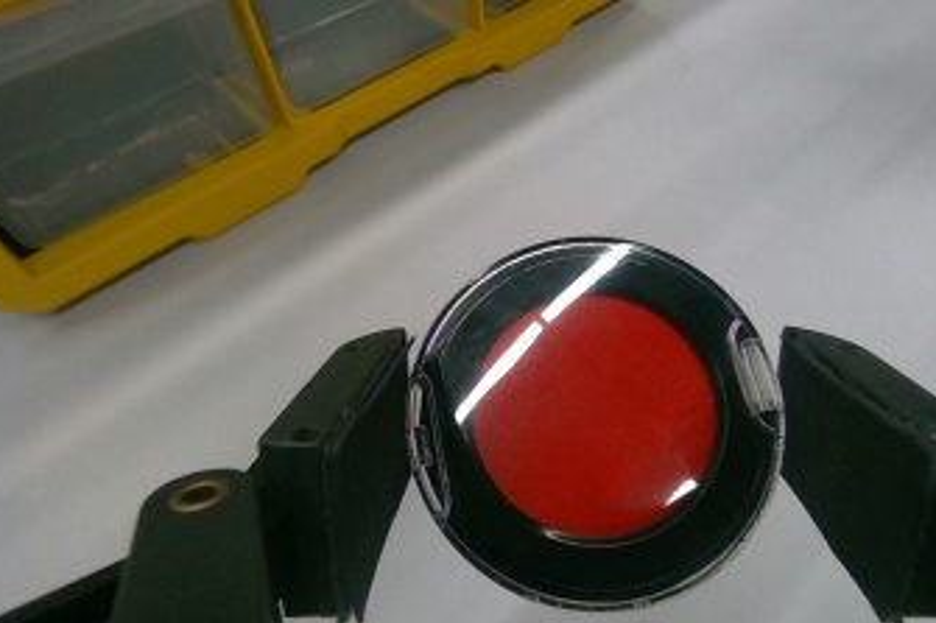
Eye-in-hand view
Grasp planning: width of the round case? (in inches) -> Around 2.0 inches across.
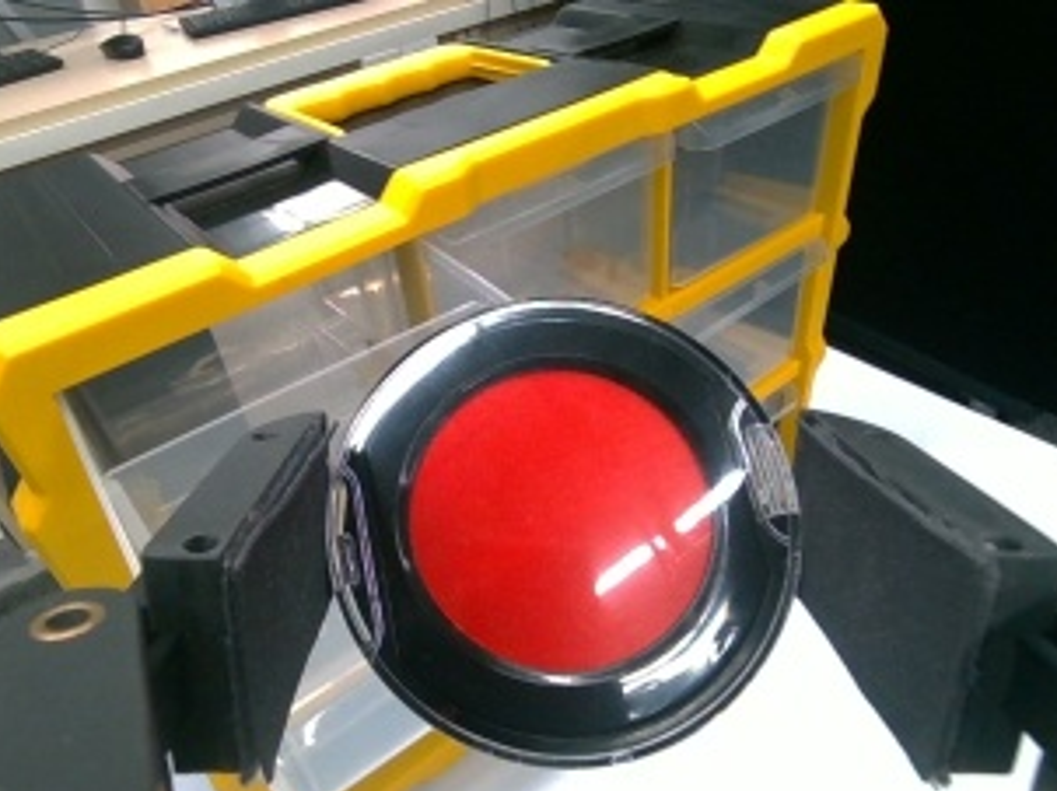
Grasp planning: width of the round compact? (in inches) -> Around 2.0 inches across.
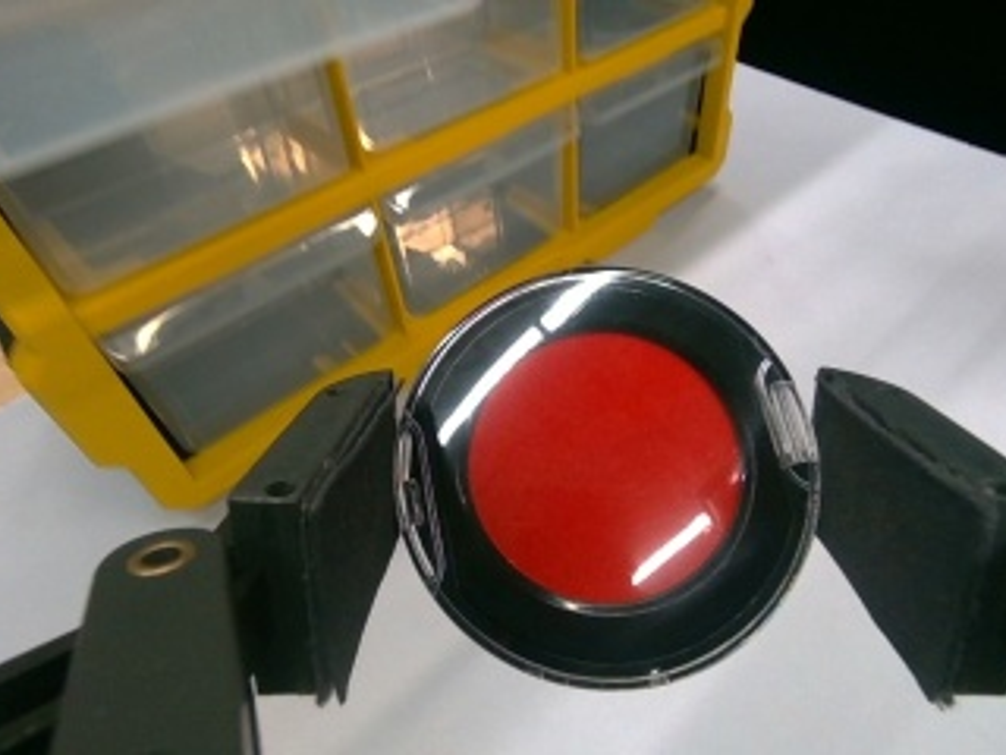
Grasp planning: width of the round disc? (in inches) -> Around 1.9 inches across.
